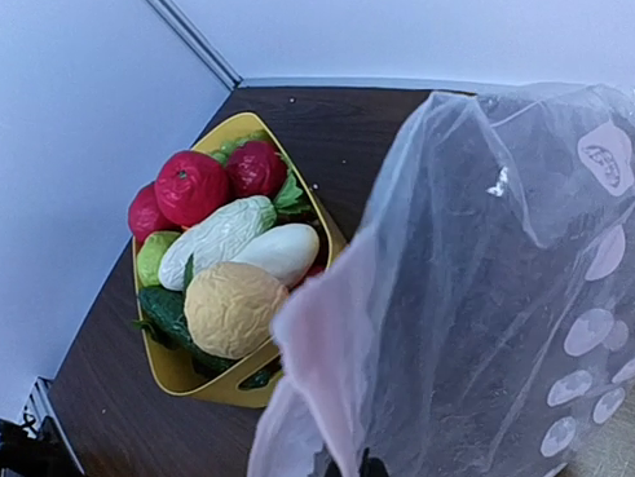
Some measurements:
Pixel x=173, y=322 and pixel x=22, y=321 differ in depth, and the closer of them is pixel x=173, y=322.
Pixel x=154, y=384 and pixel x=248, y=92 differ in depth, and the closer of them is pixel x=154, y=384.
Pixel x=119, y=169 and pixel x=594, y=34 differ in depth, and the closer of them is pixel x=594, y=34.
Looking through the camera, pixel x=38, y=290 is about 695 mm away.
A straight line from pixel x=154, y=384 to pixel x=22, y=321 would be 366 mm long.
